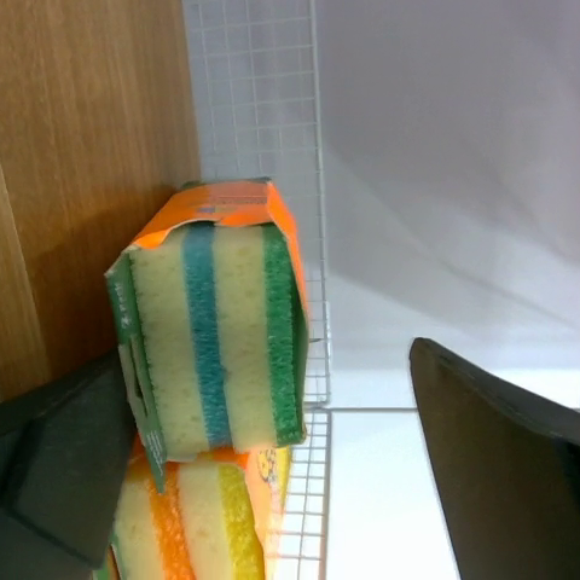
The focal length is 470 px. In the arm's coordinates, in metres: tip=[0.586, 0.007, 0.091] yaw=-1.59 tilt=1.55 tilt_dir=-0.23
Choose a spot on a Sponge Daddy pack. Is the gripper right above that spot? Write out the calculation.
Sponge Daddy pack: pixel (207, 286)
Where the gripper would land: (102, 357)
Gap right in the image ~ -0.034 m (as if seen from straight overhead; perspective puts the point's pixel right of the landing spot)
Gap up in the image ~ 0.005 m
Image right, in the arm's axes = (cos(yaw), sin(yaw)) = (cos(-1.59), sin(-1.59)) = (-0.019, -1.000)
Image up, in the arm's axes = (-sin(yaw), cos(yaw)) = (1.000, -0.019)
Move = gap right * image right + gap up * image up = -0.034 * (-0.019, -1.000) + 0.005 * (1.000, -0.019) = (0.006, 0.034) m
Target = tip + move = (0.586, 0.007) + (0.006, 0.034) = (0.592, 0.041) m
Length of the move = sqrt(0.006**2 + 0.034**2) = 0.035 m
Lined up (within 0.02 m)? 0.035 >= 0.02, so no
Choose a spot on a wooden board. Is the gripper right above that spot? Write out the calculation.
Wooden board: pixel (53, 103)
Where the gripper would land: (102, 357)
Gap right in the image ~ -0.056 m
Gap up in the image ~ 0.054 m
Image right, in the arm's axes = (cos(yaw), sin(yaw)) = (cos(-1.59), sin(-1.59)) = (-0.019, -1.000)
Image up, in the arm's axes = (-sin(yaw), cos(yaw)) = (1.000, -0.019)
Move = gap right * image right + gap up * image up = -0.056 * (-0.019, -1.000) + 0.054 * (1.000, -0.019) = (0.055, 0.055) m
Target = tip + move = (0.586, 0.007) + (0.055, 0.055) = (0.641, 0.062) m
Length of the move = sqrt(0.055**2 + 0.055**2) = 0.078 m
Lined up (within 0.02 m)? 0.078 >= 0.02, so no
